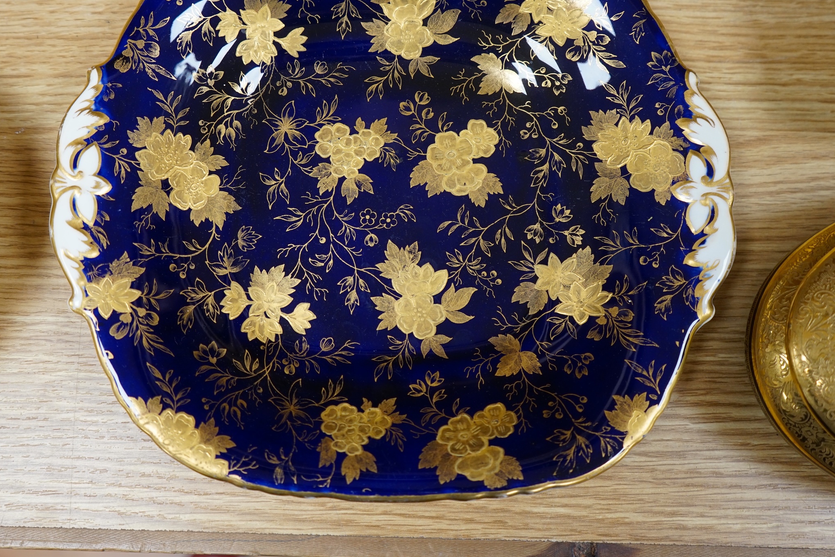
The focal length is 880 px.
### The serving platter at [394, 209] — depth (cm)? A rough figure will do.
36cm

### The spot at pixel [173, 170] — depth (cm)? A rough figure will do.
35cm

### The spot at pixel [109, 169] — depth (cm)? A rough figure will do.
33cm

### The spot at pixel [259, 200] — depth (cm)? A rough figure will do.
36cm

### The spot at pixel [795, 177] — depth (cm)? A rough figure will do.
35cm

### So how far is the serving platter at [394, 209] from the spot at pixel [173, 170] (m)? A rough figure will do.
0.09m

